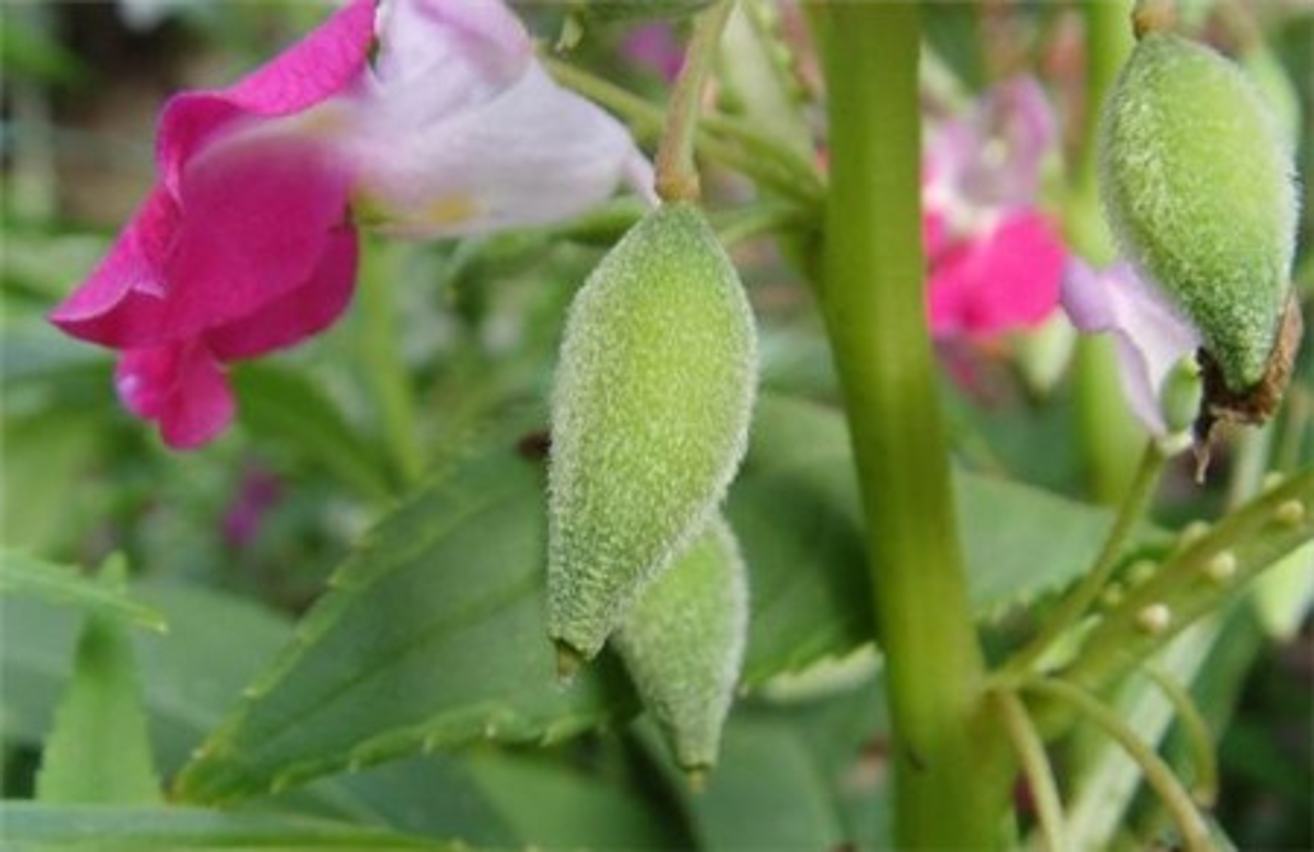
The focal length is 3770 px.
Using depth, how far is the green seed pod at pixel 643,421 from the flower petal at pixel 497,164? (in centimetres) 3 centimeters
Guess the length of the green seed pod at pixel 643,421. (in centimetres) 2 centimeters
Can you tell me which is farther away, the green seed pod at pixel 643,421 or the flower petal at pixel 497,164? The flower petal
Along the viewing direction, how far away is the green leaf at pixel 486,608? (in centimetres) 18 centimeters
